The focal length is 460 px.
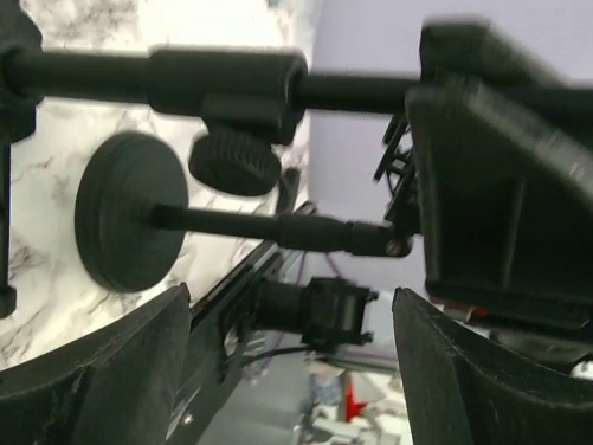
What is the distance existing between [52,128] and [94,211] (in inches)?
1.99

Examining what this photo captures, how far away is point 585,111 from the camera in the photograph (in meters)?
0.096

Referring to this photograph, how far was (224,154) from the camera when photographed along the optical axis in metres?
0.108

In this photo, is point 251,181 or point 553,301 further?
point 553,301

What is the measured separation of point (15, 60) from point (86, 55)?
0.024 metres

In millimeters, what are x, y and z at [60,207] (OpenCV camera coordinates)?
(-131, -8, 260)

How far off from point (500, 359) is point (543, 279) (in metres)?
0.065

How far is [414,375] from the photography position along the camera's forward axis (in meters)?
0.113

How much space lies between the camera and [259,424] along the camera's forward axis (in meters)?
0.663

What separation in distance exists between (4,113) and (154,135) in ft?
0.665

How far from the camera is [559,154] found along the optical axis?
0.334 ft

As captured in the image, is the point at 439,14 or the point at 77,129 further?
the point at 439,14

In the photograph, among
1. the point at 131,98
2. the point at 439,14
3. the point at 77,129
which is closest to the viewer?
the point at 131,98

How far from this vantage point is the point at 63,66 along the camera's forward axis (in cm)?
12.5

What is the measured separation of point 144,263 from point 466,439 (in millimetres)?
274

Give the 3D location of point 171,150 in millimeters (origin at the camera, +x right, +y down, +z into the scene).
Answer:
(-90, -51, 338)

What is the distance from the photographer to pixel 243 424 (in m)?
0.593

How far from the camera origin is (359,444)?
0.836 m

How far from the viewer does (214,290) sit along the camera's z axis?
473mm

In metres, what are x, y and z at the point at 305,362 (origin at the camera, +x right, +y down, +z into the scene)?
(0.019, 0.279, 0.912)

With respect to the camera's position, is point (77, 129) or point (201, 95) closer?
point (201, 95)

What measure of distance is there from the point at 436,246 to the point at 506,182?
0.033 meters

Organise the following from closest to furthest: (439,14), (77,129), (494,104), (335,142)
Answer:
(494,104) → (77,129) → (439,14) → (335,142)
